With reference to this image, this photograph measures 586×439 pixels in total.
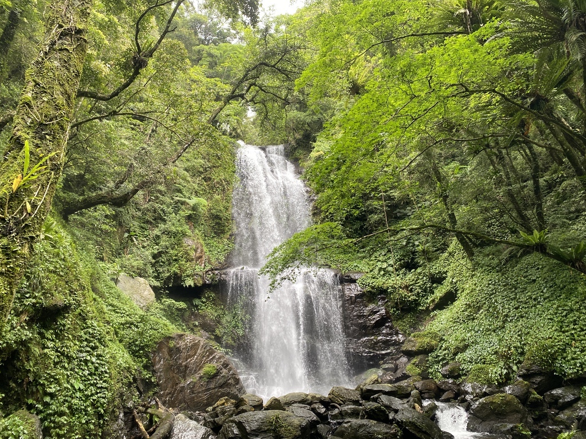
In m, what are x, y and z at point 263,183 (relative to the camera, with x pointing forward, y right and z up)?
(19.28, -1.84, 2.29)

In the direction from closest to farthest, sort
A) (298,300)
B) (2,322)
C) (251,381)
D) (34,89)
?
(2,322), (34,89), (251,381), (298,300)

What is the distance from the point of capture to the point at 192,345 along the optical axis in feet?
27.2

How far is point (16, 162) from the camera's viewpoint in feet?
8.37

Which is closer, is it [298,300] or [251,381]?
[251,381]

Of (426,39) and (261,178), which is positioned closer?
(426,39)

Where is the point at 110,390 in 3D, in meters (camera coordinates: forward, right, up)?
(5.09, -3.03, -2.83)

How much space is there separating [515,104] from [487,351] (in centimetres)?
621

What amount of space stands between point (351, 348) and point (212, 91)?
10.3m

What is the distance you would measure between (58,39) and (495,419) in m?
9.35

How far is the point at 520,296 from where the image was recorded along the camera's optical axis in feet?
26.5

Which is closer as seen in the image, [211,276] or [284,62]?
[284,62]

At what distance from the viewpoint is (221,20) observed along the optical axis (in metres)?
12.6

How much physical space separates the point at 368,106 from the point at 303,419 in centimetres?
587

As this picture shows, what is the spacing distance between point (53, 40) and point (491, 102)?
7.39 m

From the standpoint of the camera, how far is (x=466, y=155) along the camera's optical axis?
9.54 metres

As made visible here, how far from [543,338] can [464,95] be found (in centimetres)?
572

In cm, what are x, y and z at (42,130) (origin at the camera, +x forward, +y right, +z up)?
(283, -230, 82)

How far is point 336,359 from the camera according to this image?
11.8 m

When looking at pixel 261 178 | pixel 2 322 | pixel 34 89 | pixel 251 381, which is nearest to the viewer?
pixel 2 322

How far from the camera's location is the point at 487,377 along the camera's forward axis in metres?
7.32

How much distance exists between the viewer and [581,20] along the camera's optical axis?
524 cm

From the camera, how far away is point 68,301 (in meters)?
5.06
